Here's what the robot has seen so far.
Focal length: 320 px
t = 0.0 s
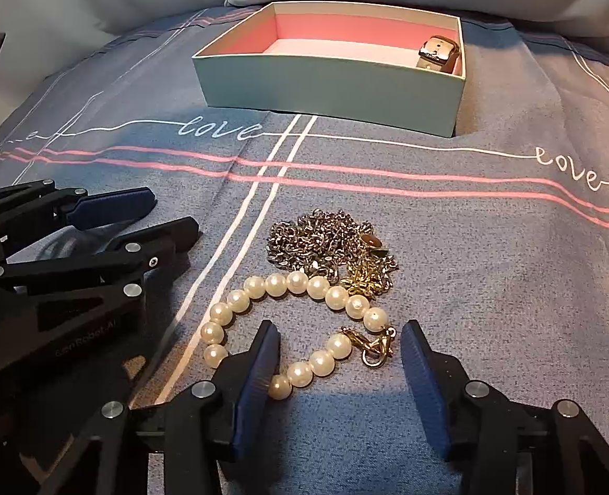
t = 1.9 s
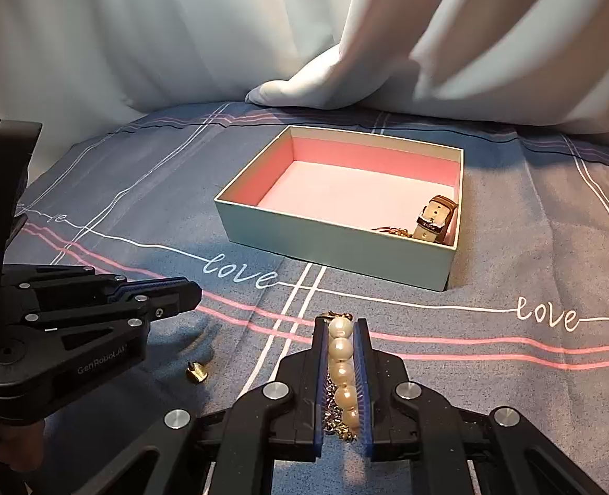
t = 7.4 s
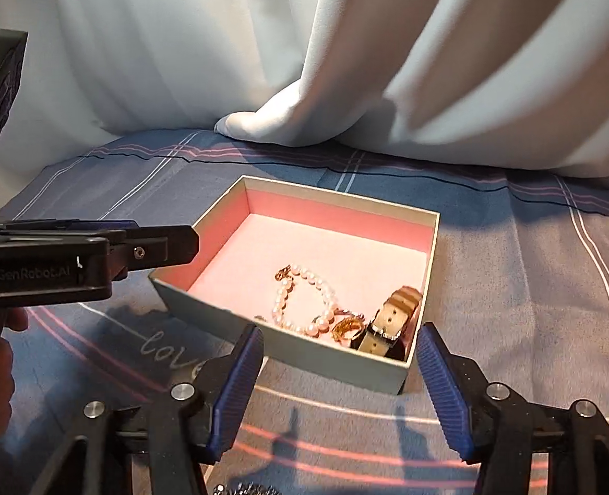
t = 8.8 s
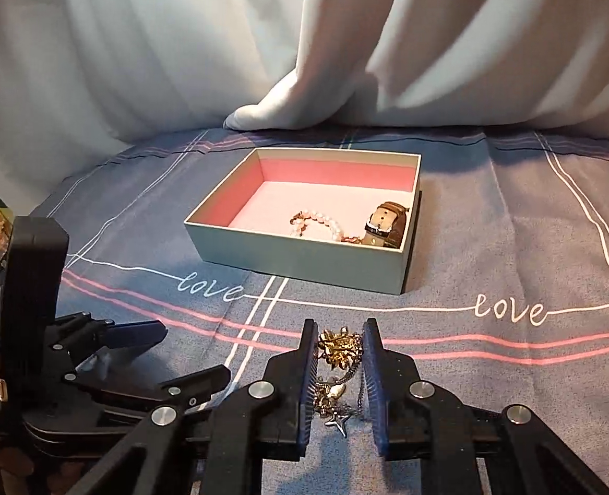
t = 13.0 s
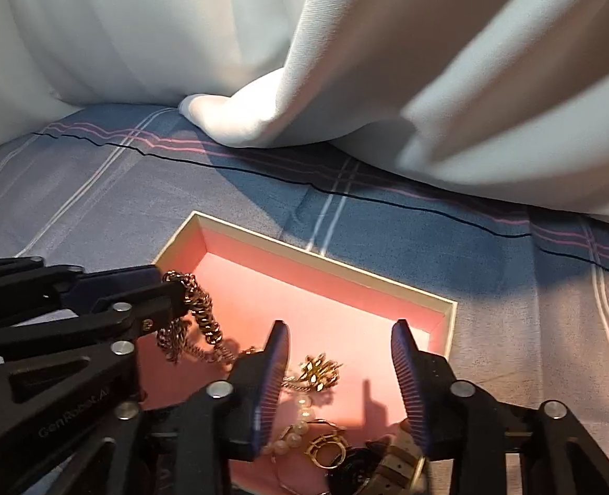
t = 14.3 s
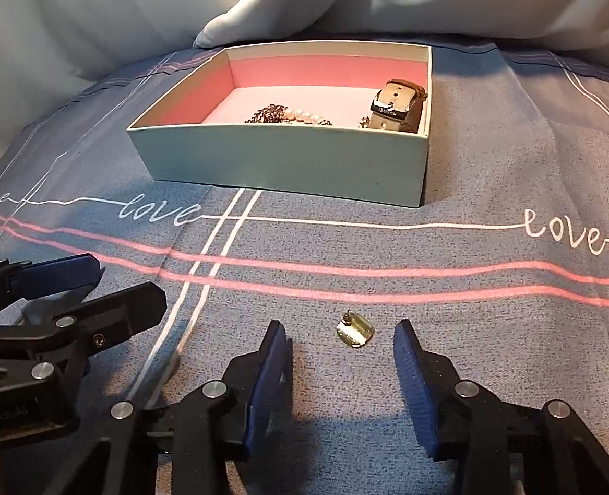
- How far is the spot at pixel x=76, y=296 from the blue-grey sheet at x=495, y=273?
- About 23 cm.
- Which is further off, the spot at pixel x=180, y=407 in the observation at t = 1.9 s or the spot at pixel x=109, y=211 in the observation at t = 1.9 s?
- The spot at pixel x=109, y=211 in the observation at t = 1.9 s.
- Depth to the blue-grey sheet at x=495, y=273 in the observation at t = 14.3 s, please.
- About 13 cm.
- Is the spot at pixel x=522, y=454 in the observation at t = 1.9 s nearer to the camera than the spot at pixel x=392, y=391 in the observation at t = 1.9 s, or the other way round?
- The spot at pixel x=522, y=454 in the observation at t = 1.9 s.
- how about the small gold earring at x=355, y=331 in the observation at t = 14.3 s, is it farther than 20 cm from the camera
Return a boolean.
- False
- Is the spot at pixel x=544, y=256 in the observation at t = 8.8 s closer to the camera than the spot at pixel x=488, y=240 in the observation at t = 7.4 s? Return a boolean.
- True
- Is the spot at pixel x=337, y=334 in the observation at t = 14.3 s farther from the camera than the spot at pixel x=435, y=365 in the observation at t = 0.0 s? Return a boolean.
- True
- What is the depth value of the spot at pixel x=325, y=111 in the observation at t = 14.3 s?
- About 25 cm.
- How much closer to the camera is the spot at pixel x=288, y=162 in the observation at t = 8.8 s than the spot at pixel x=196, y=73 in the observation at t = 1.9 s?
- 15 cm.
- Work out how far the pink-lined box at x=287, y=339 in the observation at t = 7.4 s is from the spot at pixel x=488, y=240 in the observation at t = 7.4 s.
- About 22 cm.
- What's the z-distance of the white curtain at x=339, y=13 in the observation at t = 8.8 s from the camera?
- About 27 cm.
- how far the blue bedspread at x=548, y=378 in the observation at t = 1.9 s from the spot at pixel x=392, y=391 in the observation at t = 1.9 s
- About 16 cm.
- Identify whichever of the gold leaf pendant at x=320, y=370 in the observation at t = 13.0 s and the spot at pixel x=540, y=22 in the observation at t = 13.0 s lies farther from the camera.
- The gold leaf pendant at x=320, y=370 in the observation at t = 13.0 s.
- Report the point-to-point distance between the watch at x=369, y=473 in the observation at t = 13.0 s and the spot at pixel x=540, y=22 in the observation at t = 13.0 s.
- About 24 cm.
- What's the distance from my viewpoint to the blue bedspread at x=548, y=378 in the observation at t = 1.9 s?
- About 15 cm.
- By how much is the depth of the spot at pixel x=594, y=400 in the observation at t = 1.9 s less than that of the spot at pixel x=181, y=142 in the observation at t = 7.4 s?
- 39 cm.
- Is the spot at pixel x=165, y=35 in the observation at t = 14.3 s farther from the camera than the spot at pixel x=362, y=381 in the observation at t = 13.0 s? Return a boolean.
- True
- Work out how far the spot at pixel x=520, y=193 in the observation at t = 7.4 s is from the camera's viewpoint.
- About 33 cm.
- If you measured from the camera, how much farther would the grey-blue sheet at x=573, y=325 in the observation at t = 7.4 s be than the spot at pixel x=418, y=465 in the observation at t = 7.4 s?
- About 4 cm.
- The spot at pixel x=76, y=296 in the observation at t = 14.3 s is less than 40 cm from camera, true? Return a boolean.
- True
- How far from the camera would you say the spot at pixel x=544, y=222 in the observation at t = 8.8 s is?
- About 24 cm.
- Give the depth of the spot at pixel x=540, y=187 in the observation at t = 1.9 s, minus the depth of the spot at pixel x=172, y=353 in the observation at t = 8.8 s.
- 5 cm.
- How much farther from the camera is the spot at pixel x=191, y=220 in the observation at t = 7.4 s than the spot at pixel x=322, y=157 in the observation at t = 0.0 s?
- 16 cm.
